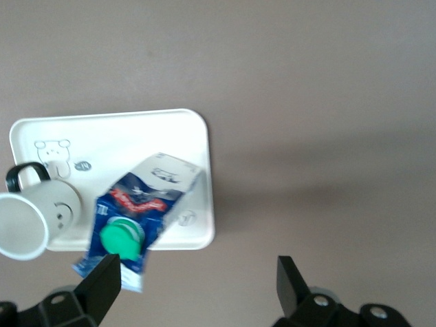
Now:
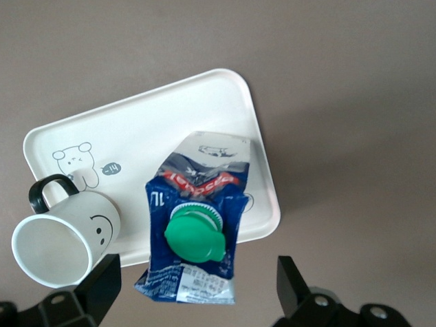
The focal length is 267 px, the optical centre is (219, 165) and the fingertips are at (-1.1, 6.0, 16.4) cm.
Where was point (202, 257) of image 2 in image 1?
[123, 256]
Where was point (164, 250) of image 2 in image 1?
[98, 246]
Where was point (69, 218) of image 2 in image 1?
[36, 202]
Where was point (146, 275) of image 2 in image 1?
[82, 262]
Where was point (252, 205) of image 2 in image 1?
[194, 221]
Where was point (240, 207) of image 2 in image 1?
[156, 227]
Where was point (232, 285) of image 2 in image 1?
[142, 279]
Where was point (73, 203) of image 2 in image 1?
[43, 189]
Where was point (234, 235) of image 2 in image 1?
[151, 246]
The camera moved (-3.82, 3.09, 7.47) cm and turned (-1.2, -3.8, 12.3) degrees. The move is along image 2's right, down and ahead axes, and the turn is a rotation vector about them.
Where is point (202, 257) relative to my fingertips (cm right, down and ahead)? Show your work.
Same point in image 1: (123, 256)
Lens distortion: small
With the camera's turn undone = (123, 256) rotated by (1.2, 3.8, -12.3) degrees = (163, 264)
Shift in x = 163 - 202 = -39 px
Pixels from centre = 163 - 219 = -56 px
Depth = (focal length * move right - pixels from centre * move ahead) / shift = (267 * (-3.82) - (-56) * 7.47) / (-39) = (-1019.94 - (-418.32)) / (-39) = -601.62 / (-39) = 15.4 cm
Right of the camera = (x - centre x) * depth / focal length = (202 - 219) * 15.4 / 267 = -1.0 cm
Down from the camera = (y - centre y) * depth / focal length = (257 - 165) * 15.4 / 267 = 5.3 cm
From the fingertips = (right, down, depth) - fingertips = (-1.0, 5.3, 15.4) - (-1.1, 6.0, 16.4) = (0.1, -0.7, -1.0) cm
Is that point where the fingertips would close? yes
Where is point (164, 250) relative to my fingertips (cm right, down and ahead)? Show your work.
Same point in image 1: (98, 246)
Lens distortion: small
With the camera's turn undone = (98, 246) rotated by (1.2, 3.8, -12.3) degrees = (138, 259)
Shift in x = 138 - 164 = -26 px
Pixels from centre = 138 - 219 = -81 px
Depth = (focal length * move right - pixels from centre * move ahead) / shift = (267 * (-3.82) - (-81) * 7.47) / (-26) = (-1019.94 - (-605.07)) / (-26) = -414.87 / (-26) = 16.0 cm
Right of the camera = (x - centre x) * depth / focal length = (164 - 219) * 16.0 / 267 = -3.3 cm
Down from the camera = (y - centre y) * depth / focal length = (250 - 165) * 16.0 / 267 = 5.1 cm
From the fingertips = (right, down, depth) - fingertips = (-3.3, 5.1, 16.0) - (-1.1, 6.0, 16.4) = (-2.2, -0.9, -0.4) cm
Is that point where the fingertips would close? maybe
